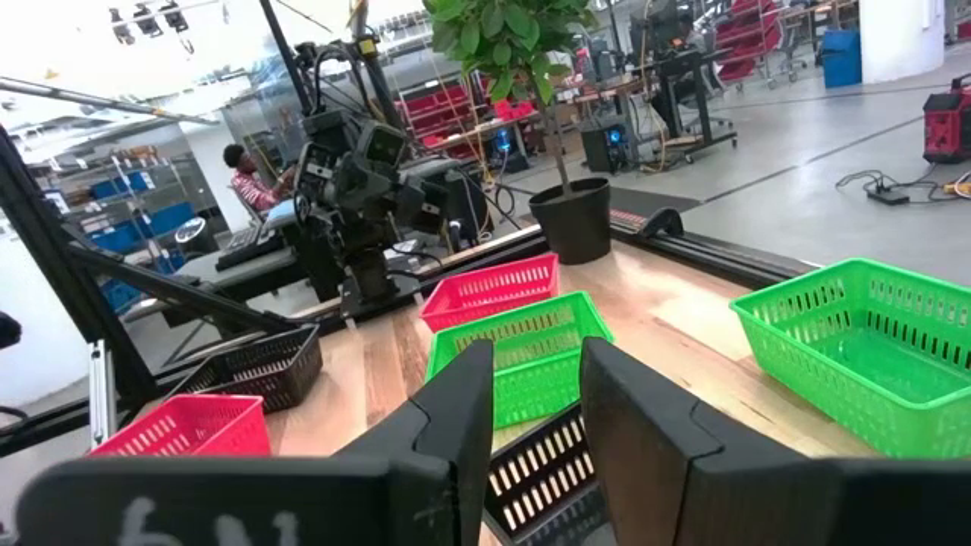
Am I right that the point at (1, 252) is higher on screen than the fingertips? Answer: Yes
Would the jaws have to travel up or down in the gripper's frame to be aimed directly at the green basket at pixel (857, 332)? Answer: Down
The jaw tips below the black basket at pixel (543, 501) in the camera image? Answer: No
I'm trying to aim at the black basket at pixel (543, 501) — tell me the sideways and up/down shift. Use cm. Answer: Right: 2.2 cm / down: 17.8 cm
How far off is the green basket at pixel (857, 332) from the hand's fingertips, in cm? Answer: Roughly 37.5 cm
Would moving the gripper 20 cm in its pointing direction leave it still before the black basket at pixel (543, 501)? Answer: No
